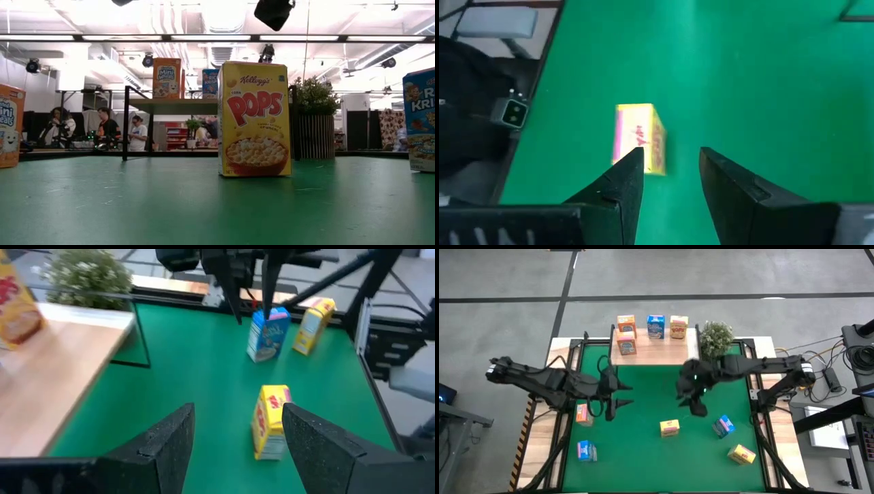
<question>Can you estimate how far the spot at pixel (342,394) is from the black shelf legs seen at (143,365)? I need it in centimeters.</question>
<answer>46.0 cm</answer>
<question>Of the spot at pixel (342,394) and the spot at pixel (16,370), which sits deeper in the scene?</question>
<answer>the spot at pixel (342,394)</answer>
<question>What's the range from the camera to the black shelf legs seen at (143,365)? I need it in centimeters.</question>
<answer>51.3 cm</answer>
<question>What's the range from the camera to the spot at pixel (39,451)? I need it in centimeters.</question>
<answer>23.2 cm</answer>
